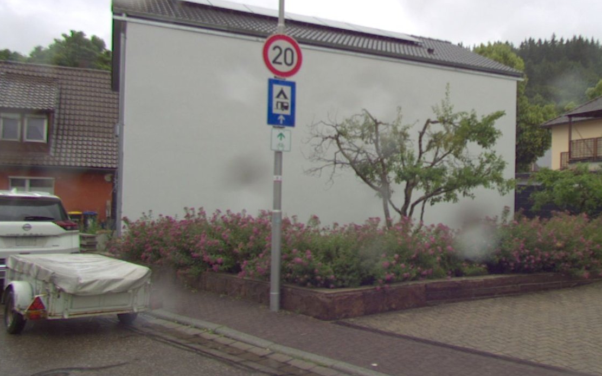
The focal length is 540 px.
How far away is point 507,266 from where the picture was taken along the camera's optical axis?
27.0ft

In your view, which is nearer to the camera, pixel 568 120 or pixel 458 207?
pixel 458 207

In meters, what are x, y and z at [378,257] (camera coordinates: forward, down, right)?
(7.37, 0.93, 1.08)

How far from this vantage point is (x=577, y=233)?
8552mm

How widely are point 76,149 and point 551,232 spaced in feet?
75.5

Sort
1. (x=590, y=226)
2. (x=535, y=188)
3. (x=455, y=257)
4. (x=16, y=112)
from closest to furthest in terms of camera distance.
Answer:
(x=455, y=257)
(x=590, y=226)
(x=535, y=188)
(x=16, y=112)

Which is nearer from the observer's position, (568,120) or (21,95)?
(21,95)

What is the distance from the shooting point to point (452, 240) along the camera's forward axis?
753 centimetres

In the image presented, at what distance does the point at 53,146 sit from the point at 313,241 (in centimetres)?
2170

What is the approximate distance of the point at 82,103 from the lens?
93.1 feet

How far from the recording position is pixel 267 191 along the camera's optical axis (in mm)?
13819

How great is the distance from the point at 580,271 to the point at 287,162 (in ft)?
25.1

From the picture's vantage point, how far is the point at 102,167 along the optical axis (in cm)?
2590

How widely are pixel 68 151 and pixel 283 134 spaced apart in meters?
15.6

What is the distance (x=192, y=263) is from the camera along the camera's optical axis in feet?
30.7

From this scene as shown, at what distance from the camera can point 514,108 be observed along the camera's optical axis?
16288mm

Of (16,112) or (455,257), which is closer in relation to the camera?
(455,257)

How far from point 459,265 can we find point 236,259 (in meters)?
3.56

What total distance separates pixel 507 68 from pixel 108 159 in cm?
1815

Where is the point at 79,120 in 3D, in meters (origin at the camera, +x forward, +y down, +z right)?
(27.67, -3.12, -10.36)

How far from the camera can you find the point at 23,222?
28.8ft

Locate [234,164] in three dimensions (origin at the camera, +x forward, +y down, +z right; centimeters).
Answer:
(1357, -56, -155)

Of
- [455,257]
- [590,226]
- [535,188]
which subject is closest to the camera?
[455,257]
